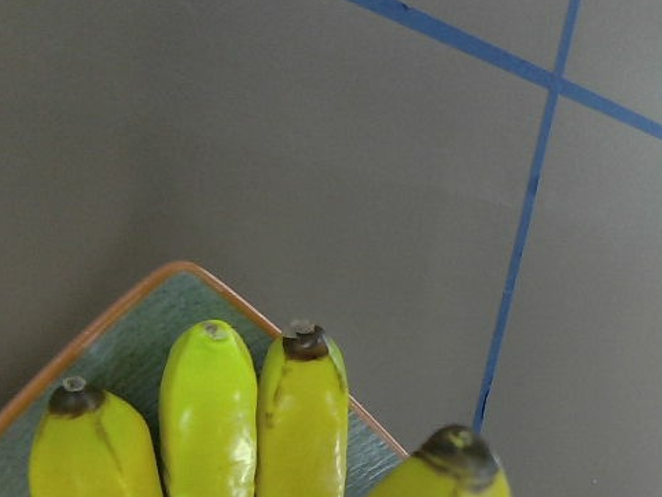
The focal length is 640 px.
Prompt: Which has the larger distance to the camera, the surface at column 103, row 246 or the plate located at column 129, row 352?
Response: The surface at column 103, row 246.

